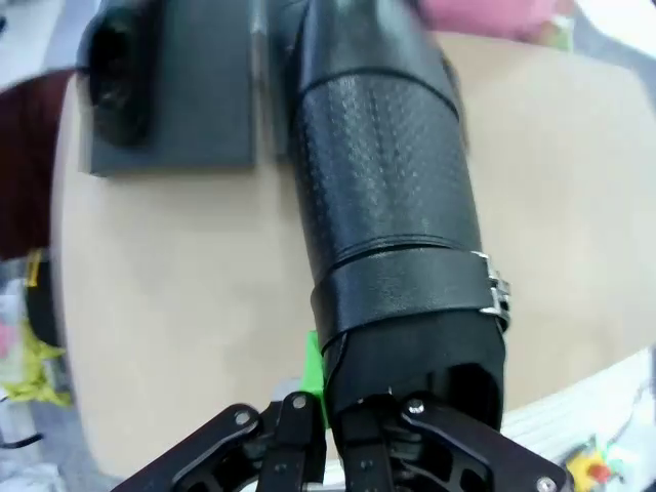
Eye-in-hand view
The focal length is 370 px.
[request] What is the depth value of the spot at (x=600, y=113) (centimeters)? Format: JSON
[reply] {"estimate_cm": 56}
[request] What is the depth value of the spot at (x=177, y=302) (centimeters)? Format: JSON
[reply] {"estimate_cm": 42}
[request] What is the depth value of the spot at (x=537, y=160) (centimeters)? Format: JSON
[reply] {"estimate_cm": 52}
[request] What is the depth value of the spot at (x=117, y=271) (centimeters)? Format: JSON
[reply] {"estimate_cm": 42}
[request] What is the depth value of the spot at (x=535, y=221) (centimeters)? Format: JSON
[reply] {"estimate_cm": 50}
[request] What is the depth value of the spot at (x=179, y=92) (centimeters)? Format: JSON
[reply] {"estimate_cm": 38}
